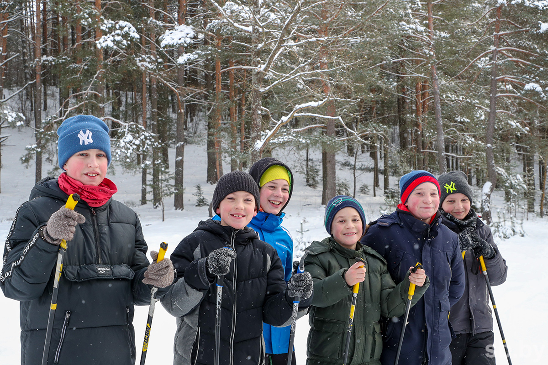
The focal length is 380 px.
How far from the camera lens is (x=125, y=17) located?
16.7 metres

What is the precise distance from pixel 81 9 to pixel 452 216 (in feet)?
48.7

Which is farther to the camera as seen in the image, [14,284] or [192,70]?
[192,70]

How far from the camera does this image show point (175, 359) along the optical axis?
2.14m

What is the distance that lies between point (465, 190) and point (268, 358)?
6.98 feet

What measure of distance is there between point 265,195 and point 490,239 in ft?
6.72

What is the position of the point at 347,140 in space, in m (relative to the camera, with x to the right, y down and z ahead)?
(3.17, -1.82, 16.45)

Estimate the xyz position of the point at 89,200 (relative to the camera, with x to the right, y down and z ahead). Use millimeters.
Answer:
(-980, 98, 2027)

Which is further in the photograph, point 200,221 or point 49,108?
point 49,108

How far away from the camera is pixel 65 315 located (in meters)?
1.87

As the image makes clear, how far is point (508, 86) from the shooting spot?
53.5 feet

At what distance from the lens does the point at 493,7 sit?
41.9ft

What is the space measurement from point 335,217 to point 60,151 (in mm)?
1764

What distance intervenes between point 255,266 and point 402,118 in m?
19.9

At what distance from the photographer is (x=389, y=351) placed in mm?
2588

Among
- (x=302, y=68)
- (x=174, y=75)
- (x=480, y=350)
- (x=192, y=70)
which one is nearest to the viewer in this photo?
(x=480, y=350)

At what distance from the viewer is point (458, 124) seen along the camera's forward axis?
17.4 metres

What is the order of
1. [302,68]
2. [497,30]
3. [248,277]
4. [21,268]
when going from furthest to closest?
[497,30]
[302,68]
[248,277]
[21,268]

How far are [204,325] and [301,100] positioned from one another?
10.2m

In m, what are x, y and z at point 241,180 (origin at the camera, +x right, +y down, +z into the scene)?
(-0.20, -0.01, 2.35)

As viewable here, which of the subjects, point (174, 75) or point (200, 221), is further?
point (174, 75)

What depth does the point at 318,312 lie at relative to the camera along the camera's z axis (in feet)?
8.46

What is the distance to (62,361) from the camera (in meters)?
1.83
